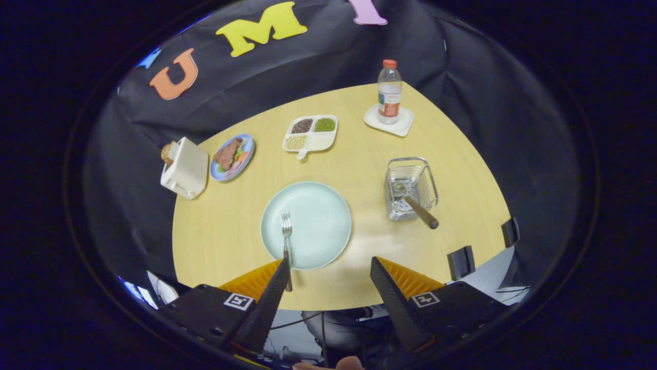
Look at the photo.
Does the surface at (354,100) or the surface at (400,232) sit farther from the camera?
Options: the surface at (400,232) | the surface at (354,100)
the surface at (354,100)
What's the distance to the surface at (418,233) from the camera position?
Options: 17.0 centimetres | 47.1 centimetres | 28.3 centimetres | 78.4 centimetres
28.3 centimetres
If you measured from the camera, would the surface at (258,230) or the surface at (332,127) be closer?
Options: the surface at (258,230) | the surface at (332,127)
the surface at (258,230)
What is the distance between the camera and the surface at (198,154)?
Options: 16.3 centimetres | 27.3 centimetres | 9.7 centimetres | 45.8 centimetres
45.8 centimetres
